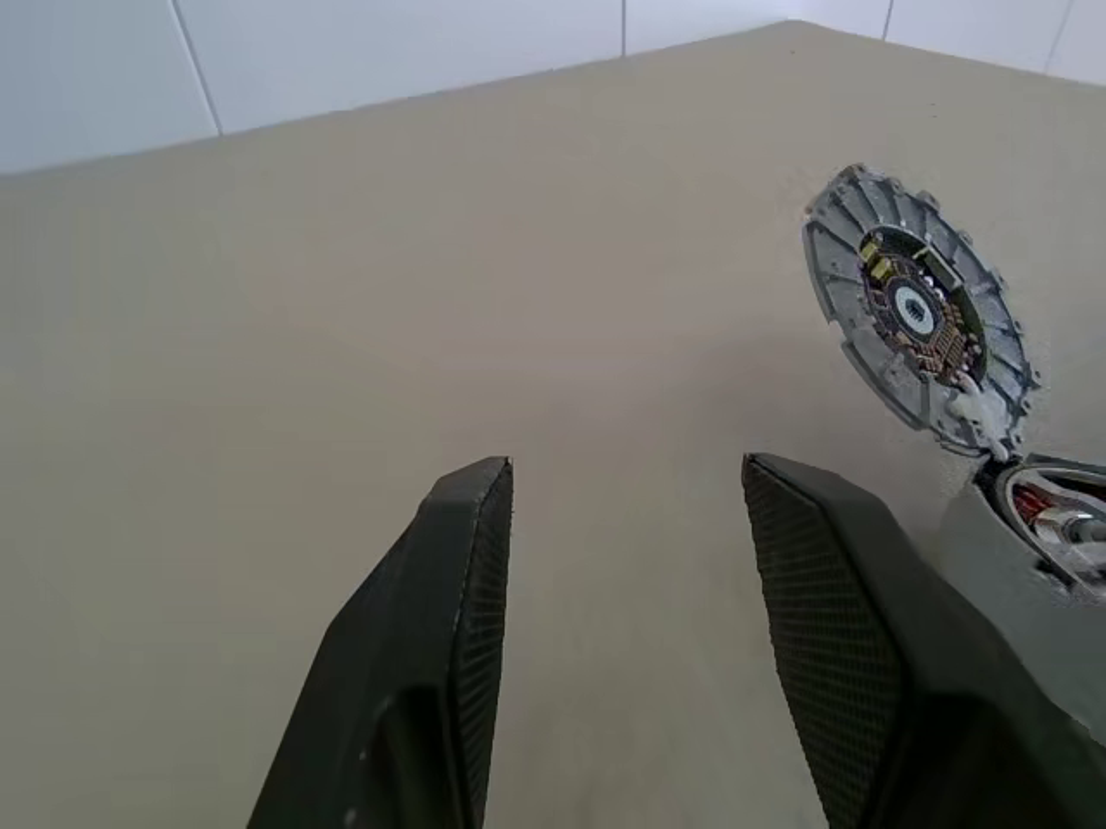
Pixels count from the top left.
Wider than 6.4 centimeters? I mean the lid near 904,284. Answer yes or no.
no
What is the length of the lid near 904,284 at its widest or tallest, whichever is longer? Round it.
9 centimeters
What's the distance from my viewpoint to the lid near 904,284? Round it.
20 centimeters
